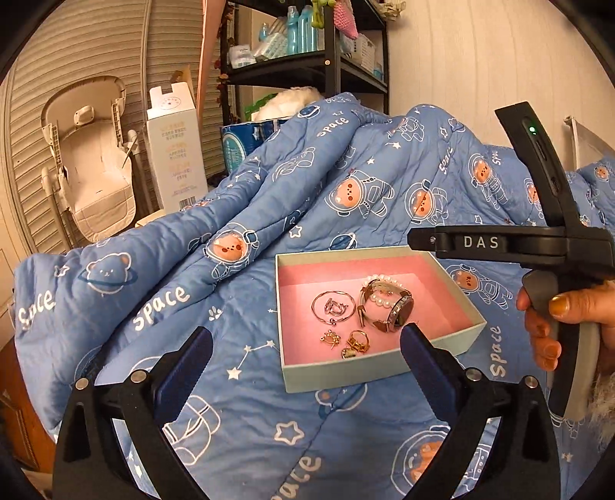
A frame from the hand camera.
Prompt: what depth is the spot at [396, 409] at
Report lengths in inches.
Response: It's 6.4 inches away.

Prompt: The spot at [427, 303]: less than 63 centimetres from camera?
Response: Yes

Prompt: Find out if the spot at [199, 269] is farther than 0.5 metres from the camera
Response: No

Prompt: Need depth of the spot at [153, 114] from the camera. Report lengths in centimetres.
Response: Maybe 34.2 centimetres.

